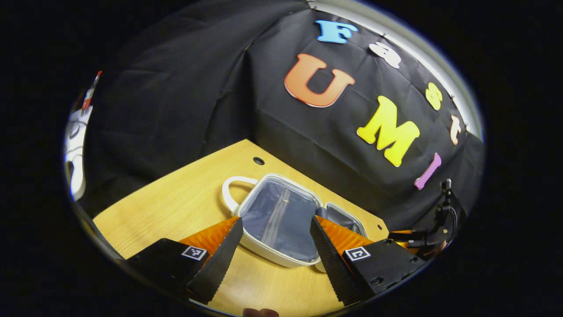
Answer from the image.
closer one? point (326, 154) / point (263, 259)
point (263, 259)

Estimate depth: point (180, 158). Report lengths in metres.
0.579 meters

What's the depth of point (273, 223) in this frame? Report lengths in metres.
0.238 meters

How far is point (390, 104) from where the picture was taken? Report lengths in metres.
0.479 meters

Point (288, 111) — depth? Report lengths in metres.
0.600 meters

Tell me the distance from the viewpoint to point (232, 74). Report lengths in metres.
0.529 meters

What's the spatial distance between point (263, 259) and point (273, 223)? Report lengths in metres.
0.085 meters

